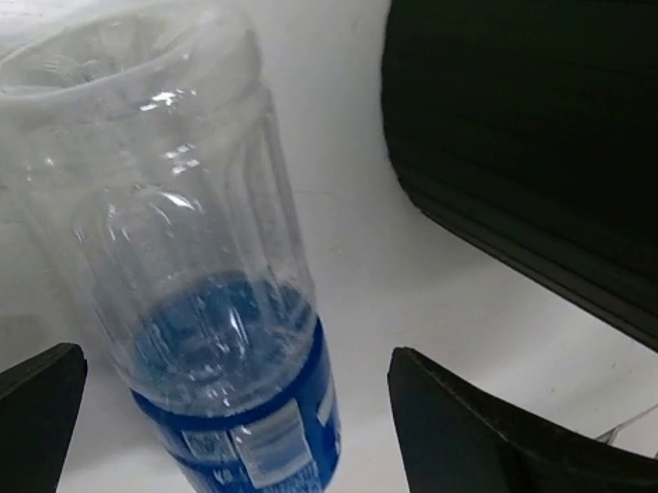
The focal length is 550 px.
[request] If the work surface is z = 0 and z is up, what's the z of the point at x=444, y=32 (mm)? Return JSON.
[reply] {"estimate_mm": 25}
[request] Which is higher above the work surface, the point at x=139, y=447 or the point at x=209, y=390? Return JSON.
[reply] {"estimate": "point at x=209, y=390"}
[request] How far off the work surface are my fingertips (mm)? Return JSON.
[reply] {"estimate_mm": 54}
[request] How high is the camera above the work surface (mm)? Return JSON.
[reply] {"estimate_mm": 157}
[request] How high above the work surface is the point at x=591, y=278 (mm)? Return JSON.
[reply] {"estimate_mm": 90}
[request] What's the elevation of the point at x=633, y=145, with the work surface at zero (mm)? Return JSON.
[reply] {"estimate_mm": 93}
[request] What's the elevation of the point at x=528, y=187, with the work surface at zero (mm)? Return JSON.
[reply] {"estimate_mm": 66}
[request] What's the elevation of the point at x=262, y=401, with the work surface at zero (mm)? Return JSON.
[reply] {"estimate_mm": 60}
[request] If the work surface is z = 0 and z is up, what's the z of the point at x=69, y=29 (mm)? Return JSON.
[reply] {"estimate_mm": 0}
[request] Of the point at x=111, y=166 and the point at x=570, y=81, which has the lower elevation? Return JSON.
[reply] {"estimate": "point at x=111, y=166"}
